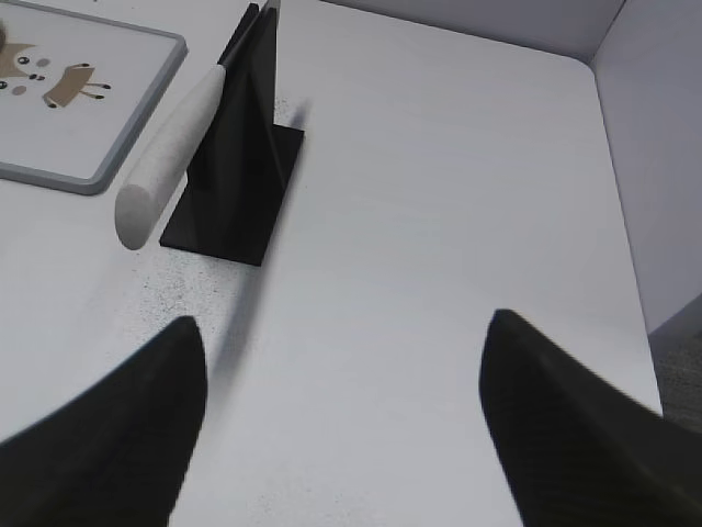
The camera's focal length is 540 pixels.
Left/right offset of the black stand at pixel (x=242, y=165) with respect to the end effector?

That's 2.9 inches to the left.

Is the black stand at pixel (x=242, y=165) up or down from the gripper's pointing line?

Move down.

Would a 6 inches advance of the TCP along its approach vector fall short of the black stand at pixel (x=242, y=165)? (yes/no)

yes

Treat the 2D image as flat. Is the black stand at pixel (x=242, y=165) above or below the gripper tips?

In the 2D image, the black stand at pixel (x=242, y=165) is above the gripper tips.

